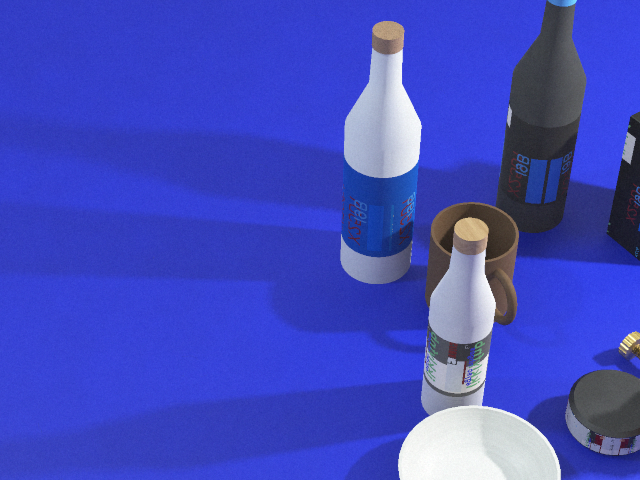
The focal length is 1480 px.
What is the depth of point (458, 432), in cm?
140.5
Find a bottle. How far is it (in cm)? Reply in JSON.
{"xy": [459, 325], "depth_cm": 133.7}
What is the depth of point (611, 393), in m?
1.417
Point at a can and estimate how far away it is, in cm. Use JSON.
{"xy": [605, 412], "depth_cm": 140.0}
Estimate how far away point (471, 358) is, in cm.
136.9
